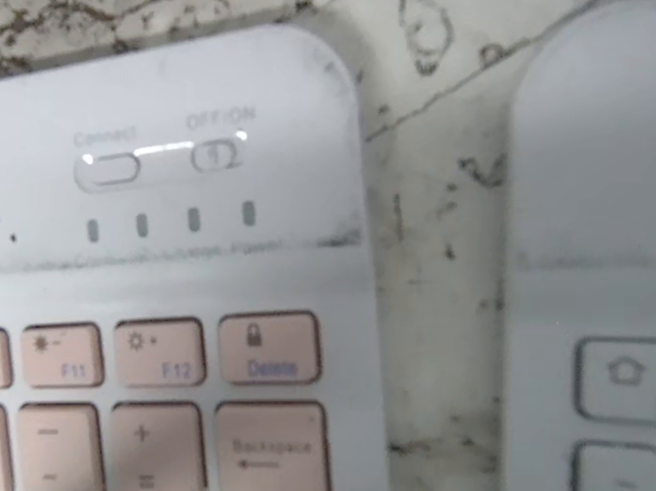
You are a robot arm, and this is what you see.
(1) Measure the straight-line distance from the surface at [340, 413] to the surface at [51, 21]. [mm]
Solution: 71
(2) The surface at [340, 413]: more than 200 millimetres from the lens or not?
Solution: no
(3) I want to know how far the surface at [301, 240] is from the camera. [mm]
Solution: 96
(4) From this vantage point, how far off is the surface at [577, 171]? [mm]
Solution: 90
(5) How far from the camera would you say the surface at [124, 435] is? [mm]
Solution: 99
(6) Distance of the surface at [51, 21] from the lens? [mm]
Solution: 102
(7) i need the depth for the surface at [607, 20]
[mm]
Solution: 90
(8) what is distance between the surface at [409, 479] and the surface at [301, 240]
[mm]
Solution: 34
